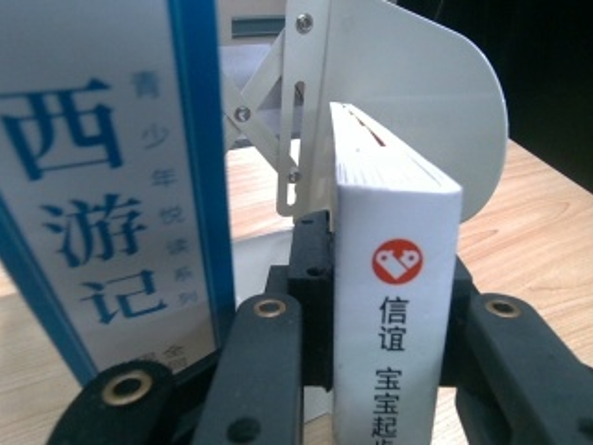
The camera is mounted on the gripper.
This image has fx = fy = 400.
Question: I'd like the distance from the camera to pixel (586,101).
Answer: 0.986 m.

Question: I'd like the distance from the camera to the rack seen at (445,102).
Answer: 0.151 m.

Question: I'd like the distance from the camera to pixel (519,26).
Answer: 1.171 m.

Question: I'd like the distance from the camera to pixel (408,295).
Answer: 0.065 m.

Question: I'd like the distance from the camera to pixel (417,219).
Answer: 0.062 m.

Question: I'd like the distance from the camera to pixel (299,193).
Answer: 0.285 m.

